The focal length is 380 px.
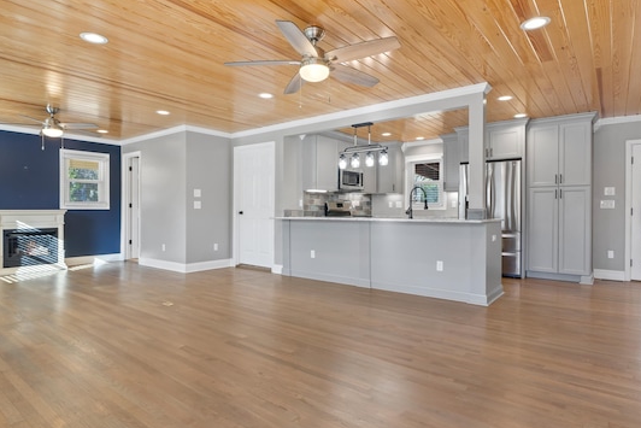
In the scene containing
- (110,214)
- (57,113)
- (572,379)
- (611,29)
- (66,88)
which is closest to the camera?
(572,379)

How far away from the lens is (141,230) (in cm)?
736

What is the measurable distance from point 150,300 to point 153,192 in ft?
10.6

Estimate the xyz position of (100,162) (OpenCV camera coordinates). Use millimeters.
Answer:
(-4451, -1052, 7624)

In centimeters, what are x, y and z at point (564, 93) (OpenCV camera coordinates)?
(292, -144, 449)

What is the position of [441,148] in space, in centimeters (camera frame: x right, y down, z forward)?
(245, -132, 763)

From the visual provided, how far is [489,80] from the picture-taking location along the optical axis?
4.08m

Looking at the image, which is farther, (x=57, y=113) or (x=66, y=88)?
(x=57, y=113)

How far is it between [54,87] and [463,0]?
4.47 meters

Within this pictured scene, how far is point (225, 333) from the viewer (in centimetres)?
329

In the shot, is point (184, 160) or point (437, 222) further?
point (184, 160)

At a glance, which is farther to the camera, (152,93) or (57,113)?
(57,113)

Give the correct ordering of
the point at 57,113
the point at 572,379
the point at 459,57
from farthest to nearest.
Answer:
the point at 57,113
the point at 459,57
the point at 572,379

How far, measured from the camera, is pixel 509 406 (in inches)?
82.0

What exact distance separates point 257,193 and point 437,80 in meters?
3.74

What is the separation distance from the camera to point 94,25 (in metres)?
2.91

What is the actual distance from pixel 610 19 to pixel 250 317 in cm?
385

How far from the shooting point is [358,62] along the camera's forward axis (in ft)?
11.7

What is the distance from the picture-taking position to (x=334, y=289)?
5009 mm

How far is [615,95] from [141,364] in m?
5.77

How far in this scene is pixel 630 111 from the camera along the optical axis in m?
5.36

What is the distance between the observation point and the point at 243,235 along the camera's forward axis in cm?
696

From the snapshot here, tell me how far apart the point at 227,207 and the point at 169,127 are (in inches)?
68.1
